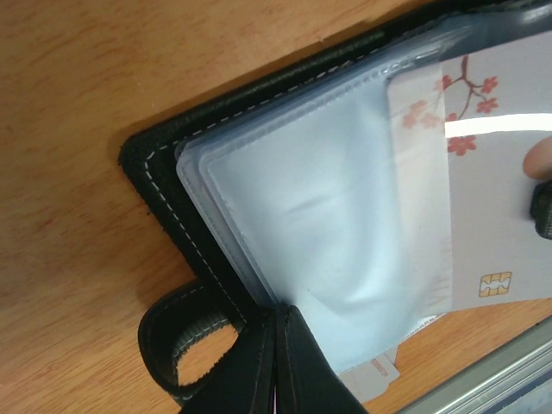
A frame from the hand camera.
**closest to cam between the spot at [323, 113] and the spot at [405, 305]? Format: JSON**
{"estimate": "spot at [323, 113]"}

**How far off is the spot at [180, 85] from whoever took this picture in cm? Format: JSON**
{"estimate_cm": 6}

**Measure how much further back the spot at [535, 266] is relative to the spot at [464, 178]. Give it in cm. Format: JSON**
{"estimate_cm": 2}

